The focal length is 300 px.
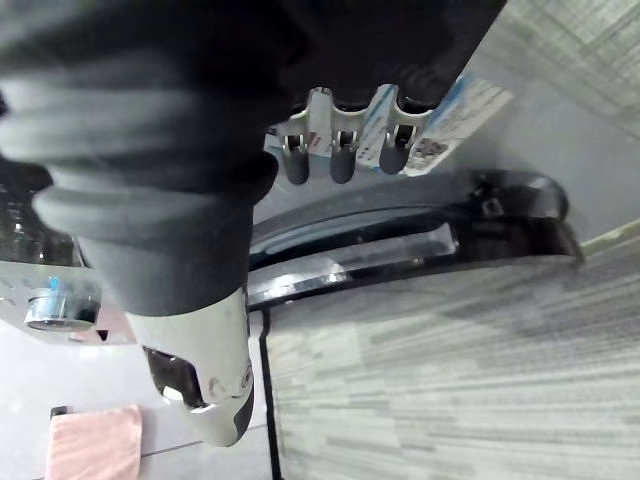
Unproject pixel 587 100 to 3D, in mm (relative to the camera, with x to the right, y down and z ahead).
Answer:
(203, -111, 218)

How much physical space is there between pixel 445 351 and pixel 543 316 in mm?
229

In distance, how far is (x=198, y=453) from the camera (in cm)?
137.8

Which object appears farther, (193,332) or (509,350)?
(509,350)

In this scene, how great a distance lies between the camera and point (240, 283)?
73 millimetres

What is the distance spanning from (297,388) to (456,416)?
79.8 cm

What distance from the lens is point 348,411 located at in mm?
1019

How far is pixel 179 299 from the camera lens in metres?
0.065

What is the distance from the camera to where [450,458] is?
69.4cm

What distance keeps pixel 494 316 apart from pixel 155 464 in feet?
4.860

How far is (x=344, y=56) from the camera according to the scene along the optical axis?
2.43 inches

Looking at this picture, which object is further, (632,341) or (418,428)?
(418,428)

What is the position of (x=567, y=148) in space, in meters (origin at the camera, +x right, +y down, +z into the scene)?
(0.219, -0.088, 0.256)

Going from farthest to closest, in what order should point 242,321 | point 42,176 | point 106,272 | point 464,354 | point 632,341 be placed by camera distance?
1. point 464,354
2. point 632,341
3. point 42,176
4. point 242,321
5. point 106,272

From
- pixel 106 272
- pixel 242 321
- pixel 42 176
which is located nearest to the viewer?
pixel 106 272

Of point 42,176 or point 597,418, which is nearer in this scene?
point 42,176

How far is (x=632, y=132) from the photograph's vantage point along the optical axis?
24.1 cm

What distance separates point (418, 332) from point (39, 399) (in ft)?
4.874

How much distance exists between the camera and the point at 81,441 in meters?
1.203

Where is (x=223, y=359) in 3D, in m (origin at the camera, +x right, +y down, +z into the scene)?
(-0.026, 0.031, 0.087)

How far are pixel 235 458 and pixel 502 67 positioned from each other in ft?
5.673

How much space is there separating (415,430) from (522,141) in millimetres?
777

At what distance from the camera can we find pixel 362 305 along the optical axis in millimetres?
967
